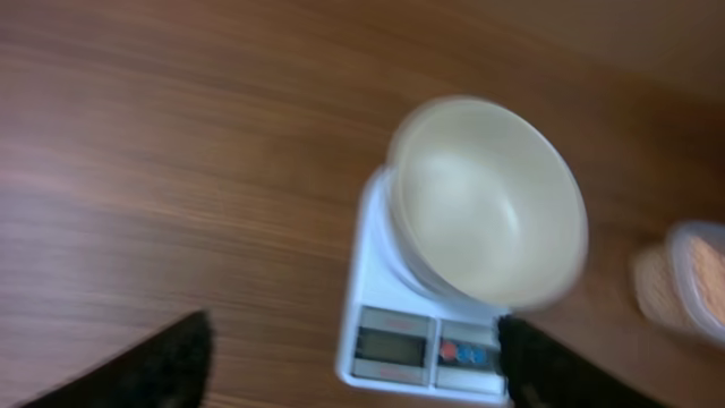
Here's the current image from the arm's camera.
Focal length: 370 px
The estimate for the length of the display located at (383, 346) is 59 mm.
For the display located at (383, 346), the width is 22 mm.
